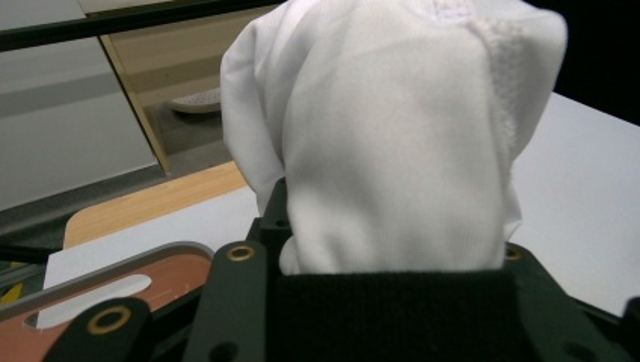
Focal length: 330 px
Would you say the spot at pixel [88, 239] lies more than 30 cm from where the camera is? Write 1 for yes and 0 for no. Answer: 1
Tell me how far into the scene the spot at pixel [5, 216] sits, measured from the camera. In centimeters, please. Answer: Relative to the camera, the spot at pixel [5, 216] sits at a depth of 124.2 cm.
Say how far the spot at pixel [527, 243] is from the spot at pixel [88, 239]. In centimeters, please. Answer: The actual distance between the spot at pixel [527, 243] and the spot at pixel [88, 239] is close to 51.6 cm.
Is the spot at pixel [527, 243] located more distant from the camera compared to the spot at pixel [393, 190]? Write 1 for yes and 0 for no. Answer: 1
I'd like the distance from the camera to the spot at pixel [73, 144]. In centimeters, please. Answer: The range from the camera to the spot at pixel [73, 144] is 123.6 cm.
